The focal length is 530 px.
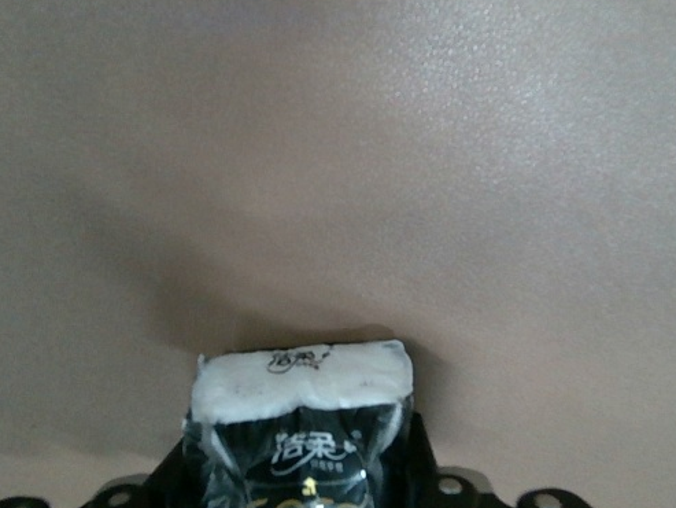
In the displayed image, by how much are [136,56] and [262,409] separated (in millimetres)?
79

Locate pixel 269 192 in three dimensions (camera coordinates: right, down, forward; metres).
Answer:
(-0.016, -0.014, 0.122)

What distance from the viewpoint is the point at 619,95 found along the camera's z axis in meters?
0.12

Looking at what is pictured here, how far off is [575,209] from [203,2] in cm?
9.5

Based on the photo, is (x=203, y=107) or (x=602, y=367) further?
(x=602, y=367)

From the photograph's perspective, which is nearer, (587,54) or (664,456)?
(587,54)

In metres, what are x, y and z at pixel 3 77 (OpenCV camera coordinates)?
(-0.070, -0.037, 0.110)

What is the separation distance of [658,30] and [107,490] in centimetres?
15.5

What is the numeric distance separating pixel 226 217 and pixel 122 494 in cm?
6.4

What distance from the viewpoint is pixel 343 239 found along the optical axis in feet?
0.41

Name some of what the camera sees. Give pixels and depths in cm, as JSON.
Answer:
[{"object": "wrapper packet", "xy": [299, 464], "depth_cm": 11.5}]

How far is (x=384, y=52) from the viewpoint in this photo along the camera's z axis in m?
0.11

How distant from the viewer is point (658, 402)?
149mm

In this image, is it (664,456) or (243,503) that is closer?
(243,503)

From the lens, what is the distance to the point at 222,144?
0.12m

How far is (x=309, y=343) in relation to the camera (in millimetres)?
137

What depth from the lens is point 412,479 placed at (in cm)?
12.2

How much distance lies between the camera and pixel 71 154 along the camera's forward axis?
0.12 m
